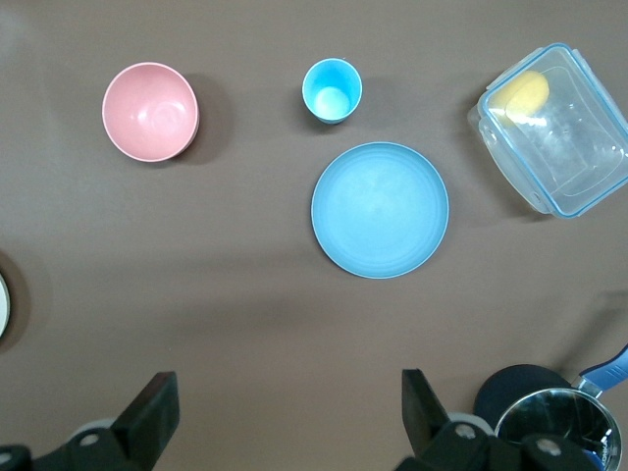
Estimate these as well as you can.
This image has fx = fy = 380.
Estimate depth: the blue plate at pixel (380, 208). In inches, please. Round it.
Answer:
Roughly 22 in from the viewpoint.
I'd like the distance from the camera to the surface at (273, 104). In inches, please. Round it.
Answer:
The surface at (273, 104) sits about 22 in away.
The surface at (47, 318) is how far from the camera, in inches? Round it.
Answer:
Estimated at 24 in.
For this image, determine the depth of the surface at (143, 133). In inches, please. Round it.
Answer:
Somewhere near 22 in.
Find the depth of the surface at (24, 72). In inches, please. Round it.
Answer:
Maybe 23 in.
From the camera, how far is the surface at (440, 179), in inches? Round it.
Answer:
Approximately 22 in.
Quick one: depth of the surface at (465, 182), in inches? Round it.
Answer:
Looks like 22 in.
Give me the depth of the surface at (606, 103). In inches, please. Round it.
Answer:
Depth: 19 in.
